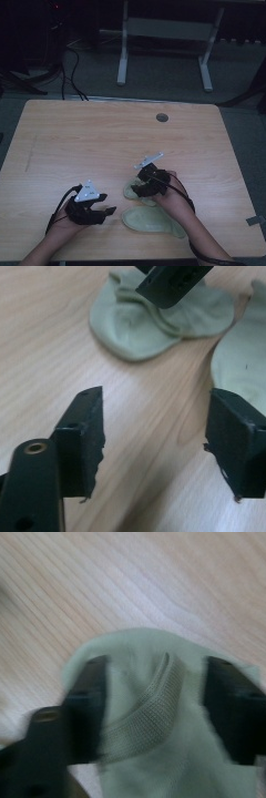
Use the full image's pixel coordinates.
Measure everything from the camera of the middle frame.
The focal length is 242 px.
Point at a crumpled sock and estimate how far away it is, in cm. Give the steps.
Pixel: (143, 323)
Endpoints: (91, 307), (221, 331)
Apparent size = sqrt((221 - 91)^2 + (331 - 307)^2) = 132 px
Real size: about 10.6 cm
Depth = focal length * real size / apparent size = 242 * 10.6 / 132 = 19.4 cm
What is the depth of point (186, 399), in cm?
15.2
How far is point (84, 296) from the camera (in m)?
0.199
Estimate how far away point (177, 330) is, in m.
0.180
